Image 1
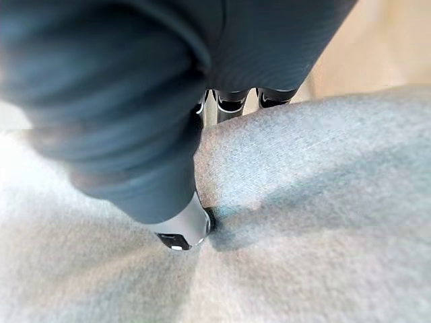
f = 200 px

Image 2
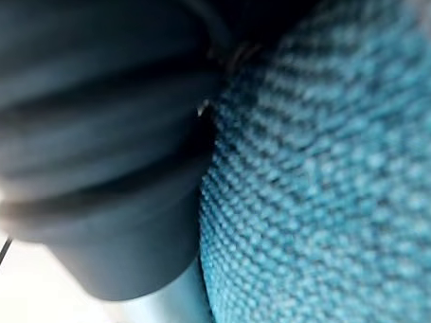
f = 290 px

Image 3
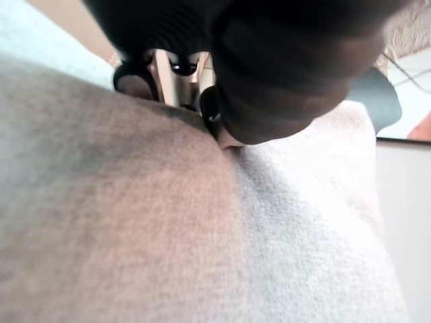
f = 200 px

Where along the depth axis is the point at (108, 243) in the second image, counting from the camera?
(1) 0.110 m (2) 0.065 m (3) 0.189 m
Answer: (2)
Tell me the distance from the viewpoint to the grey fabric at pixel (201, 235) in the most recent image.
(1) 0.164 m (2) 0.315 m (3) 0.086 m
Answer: (3)
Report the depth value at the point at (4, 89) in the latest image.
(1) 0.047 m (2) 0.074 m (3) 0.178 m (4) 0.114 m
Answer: (2)
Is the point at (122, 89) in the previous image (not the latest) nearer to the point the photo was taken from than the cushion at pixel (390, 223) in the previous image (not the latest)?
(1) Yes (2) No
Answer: (2)
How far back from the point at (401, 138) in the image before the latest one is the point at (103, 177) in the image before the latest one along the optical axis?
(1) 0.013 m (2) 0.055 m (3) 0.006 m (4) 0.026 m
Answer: (4)
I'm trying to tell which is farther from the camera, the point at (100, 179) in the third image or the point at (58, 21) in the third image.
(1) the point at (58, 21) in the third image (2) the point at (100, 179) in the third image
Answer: (1)
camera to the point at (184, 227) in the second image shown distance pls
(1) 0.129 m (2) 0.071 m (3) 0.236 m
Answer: (2)
